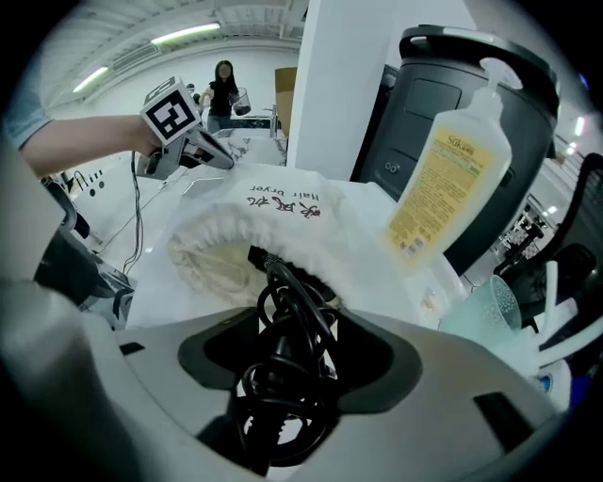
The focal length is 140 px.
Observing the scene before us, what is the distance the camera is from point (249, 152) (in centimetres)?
65.2

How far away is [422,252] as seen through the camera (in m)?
0.163

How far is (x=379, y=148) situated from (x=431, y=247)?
463 mm

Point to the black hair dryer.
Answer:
(283,353)

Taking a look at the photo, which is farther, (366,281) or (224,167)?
(224,167)

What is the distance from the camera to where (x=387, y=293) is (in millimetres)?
190

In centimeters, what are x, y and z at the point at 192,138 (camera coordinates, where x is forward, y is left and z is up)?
(16.0, 16.6, 15.5)

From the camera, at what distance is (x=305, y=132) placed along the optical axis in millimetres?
394

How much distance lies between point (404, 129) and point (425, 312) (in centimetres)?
50.4

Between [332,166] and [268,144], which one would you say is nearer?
[332,166]

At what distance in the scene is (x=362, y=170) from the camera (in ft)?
1.765

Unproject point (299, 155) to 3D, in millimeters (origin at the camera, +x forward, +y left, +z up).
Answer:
(452, 5, 292)

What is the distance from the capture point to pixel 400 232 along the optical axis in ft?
0.631

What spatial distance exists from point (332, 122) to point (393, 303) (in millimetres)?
517

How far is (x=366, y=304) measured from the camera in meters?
0.173

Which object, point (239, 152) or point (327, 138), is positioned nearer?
point (327, 138)

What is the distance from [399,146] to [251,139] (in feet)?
2.143

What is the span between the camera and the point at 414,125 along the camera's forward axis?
28.9cm
